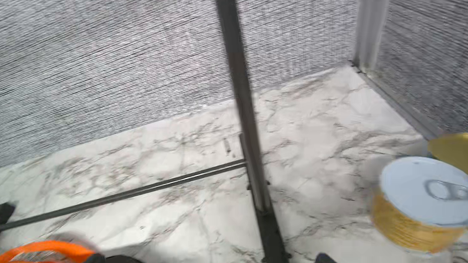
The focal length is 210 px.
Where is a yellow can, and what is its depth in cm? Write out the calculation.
Position in the image: (429, 200)
Opposite edges: (415, 249), (441, 161)
Apparent span = sqrt((441 - 415)^2 + (249 - 161)^2) = 92 px
Actual span ≈ 9.1 cm
Distance = focal length * actual span / apparent span = 210 * 9.1 / 92 = 20.8 cm
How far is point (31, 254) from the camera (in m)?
0.406
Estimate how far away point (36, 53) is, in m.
0.482
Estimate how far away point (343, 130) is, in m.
0.370
